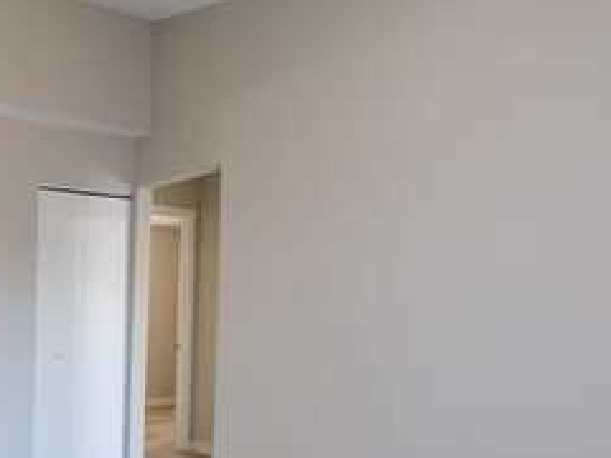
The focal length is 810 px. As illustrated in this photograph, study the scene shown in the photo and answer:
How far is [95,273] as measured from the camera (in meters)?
5.14

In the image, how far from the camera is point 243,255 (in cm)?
476

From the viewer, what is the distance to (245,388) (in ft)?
15.3

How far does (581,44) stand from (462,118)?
566 millimetres

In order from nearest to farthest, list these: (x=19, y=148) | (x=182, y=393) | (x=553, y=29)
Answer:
(x=553, y=29)
(x=19, y=148)
(x=182, y=393)

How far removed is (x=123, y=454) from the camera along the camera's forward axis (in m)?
5.21

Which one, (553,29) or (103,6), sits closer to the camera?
(553,29)

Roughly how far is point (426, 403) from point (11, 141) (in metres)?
2.81

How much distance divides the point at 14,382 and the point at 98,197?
1330 millimetres

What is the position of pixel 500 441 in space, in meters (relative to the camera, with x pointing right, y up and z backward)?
(0.85, -0.96, -3.70)

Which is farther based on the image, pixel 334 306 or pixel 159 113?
pixel 159 113

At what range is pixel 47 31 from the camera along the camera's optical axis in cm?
474

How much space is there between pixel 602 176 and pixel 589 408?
952mm

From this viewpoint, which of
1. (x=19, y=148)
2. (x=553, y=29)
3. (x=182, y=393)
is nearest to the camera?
(x=553, y=29)

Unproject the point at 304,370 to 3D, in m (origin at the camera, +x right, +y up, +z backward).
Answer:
(-0.02, -0.78, -4.41)

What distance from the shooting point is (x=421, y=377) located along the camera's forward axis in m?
3.97

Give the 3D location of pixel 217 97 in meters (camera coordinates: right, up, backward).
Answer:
(-0.55, 0.78, -4.99)

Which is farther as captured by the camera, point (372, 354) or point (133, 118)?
point (133, 118)

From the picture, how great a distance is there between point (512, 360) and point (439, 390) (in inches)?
15.1

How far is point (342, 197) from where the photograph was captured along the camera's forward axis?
4356 mm

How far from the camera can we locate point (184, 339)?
6652mm

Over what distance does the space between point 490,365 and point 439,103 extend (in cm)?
125

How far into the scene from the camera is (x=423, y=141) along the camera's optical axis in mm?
4088
